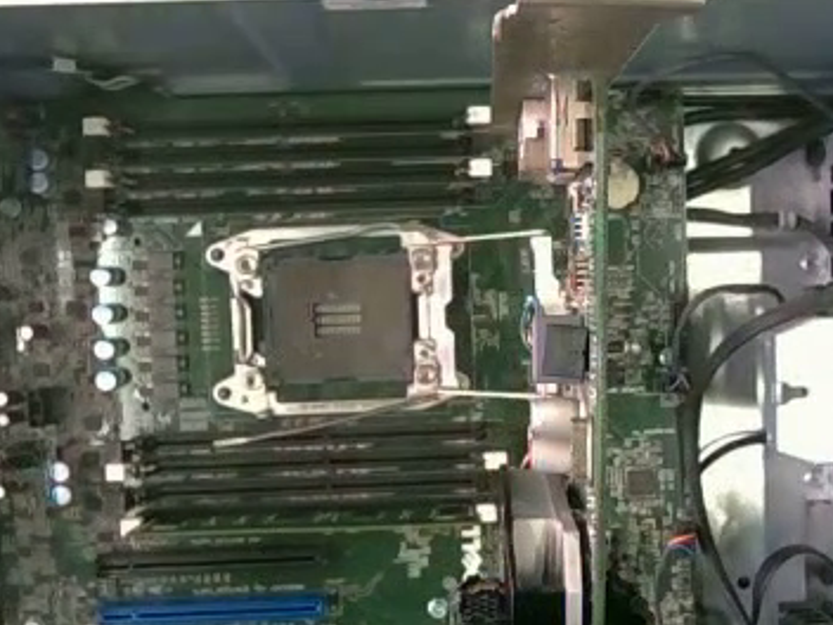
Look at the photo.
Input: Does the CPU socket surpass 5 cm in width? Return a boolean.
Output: true
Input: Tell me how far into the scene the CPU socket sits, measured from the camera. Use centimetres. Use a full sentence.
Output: From the look of it, the CPU socket is 37.5 cm from the camera.
